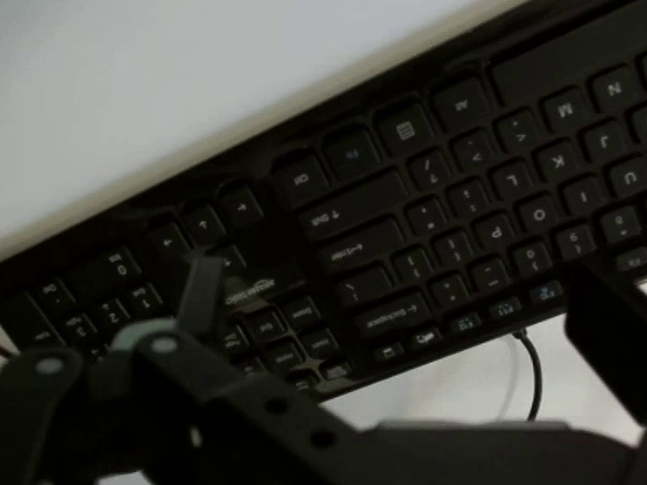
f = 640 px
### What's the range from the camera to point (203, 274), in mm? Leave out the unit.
144

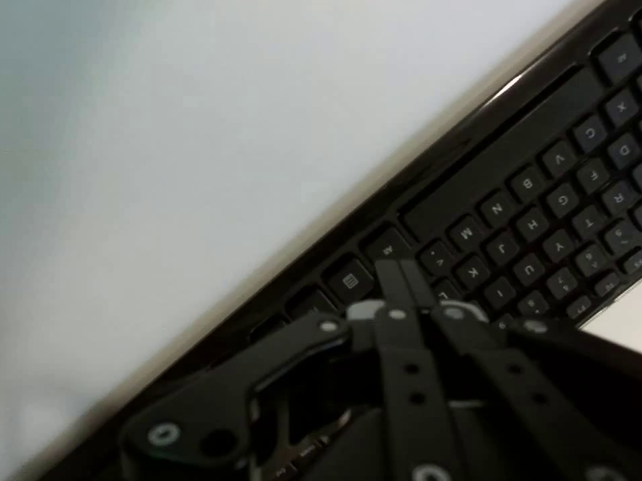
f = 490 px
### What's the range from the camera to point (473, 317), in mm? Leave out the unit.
128

